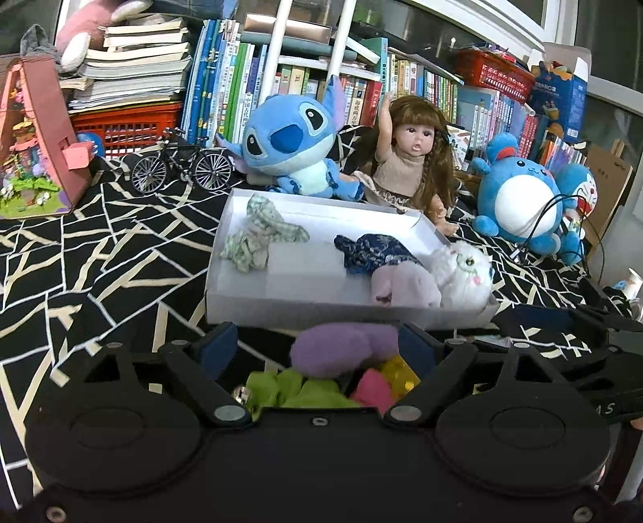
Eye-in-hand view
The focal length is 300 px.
| the shallow white box located at (309, 271) width across (metres) | 0.07 |
| farther target (the white plush cat located at (461, 269), the shallow white box located at (309, 271)) | white plush cat |
